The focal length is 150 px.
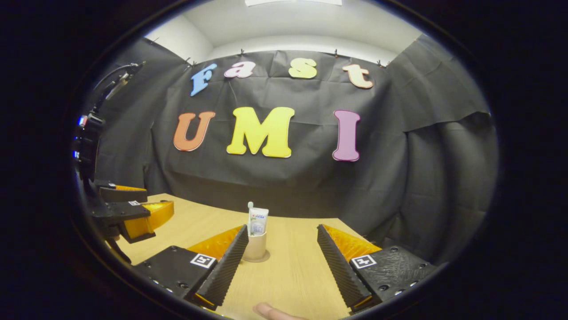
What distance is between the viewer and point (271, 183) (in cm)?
72.7

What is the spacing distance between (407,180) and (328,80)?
34.96 inches

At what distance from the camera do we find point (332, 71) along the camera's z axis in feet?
2.55

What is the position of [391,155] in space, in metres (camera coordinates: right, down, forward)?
(0.619, -0.056, 0.664)

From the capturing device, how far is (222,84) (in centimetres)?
83.4

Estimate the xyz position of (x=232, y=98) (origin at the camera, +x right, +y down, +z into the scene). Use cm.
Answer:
(-35.6, -49.9, 81.1)

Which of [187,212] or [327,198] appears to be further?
[327,198]

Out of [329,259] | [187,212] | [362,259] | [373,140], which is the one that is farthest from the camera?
[373,140]

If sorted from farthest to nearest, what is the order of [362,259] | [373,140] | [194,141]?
[194,141] > [373,140] > [362,259]

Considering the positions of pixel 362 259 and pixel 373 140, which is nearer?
pixel 362 259

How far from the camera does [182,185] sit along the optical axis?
28.60 inches

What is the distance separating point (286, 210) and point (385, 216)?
0.62 m

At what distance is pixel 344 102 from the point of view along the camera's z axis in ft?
2.39

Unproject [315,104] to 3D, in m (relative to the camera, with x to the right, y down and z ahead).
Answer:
(0.175, -0.397, 0.758)

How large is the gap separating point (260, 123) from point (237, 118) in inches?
6.32

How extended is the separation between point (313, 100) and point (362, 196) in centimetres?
69.8

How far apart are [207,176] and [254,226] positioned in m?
0.56

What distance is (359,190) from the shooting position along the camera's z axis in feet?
2.30

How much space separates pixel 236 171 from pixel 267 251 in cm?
50.1

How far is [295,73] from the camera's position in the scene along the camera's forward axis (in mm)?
806

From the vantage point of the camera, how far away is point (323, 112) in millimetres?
742

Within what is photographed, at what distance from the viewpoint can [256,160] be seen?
749mm

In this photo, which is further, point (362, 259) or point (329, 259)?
point (329, 259)
